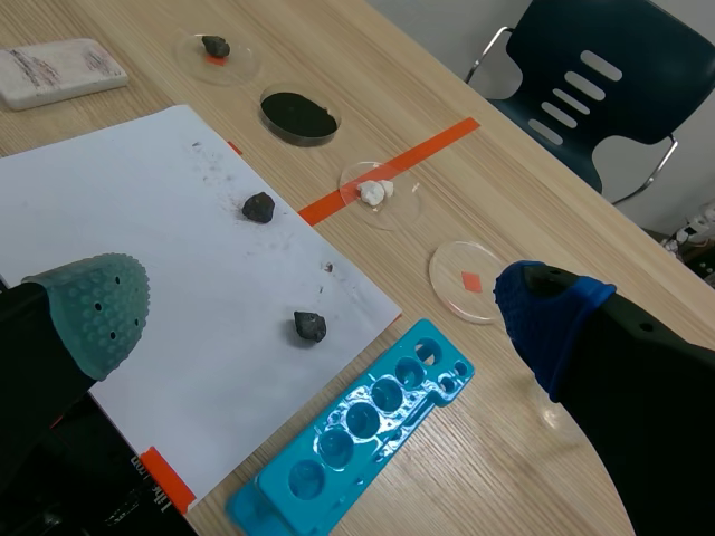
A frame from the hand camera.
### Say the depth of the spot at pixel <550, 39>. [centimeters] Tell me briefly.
Looking through the camera, the spot at pixel <550, 39> is about 106.8 centimeters away.

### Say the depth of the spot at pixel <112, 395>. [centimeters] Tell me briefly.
Looking through the camera, the spot at pixel <112, 395> is about 27.6 centimeters away.

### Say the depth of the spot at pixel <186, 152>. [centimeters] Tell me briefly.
Looking through the camera, the spot at pixel <186, 152> is about 40.2 centimeters away.

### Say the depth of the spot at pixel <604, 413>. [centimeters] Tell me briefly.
Looking through the camera, the spot at pixel <604, 413> is about 8.1 centimeters away.

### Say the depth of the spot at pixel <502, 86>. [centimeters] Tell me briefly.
Looking through the camera, the spot at pixel <502, 86> is about 144.5 centimeters away.

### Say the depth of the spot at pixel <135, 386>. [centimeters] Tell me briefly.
Looking through the camera, the spot at pixel <135, 386> is about 28.4 centimeters away.

